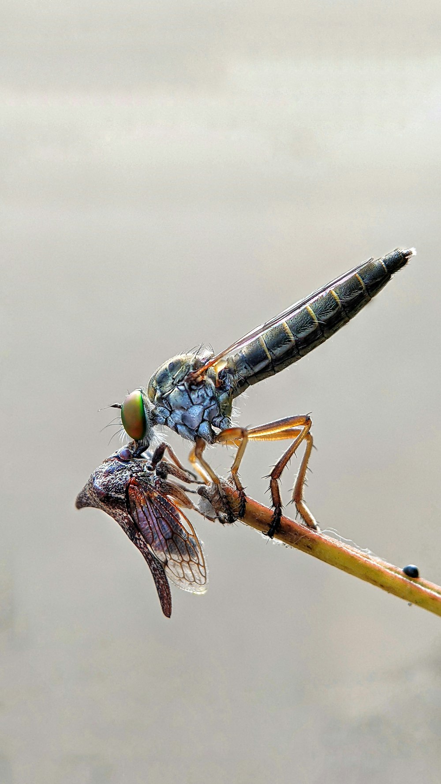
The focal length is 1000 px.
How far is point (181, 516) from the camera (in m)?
0.039
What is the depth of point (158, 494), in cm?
3.9
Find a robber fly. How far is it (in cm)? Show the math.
Location: (248, 364)
Opposite edges: (138, 446), (411, 248)
Size in pixels = √((411 - 138)² + (446 - 248)²) = 337 px
Actual size ≈ 1.5 cm
Distance = focal length × actual size / size in pixels = 1000 × 1.5 / 337 = 4.5 cm
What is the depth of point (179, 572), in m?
0.039
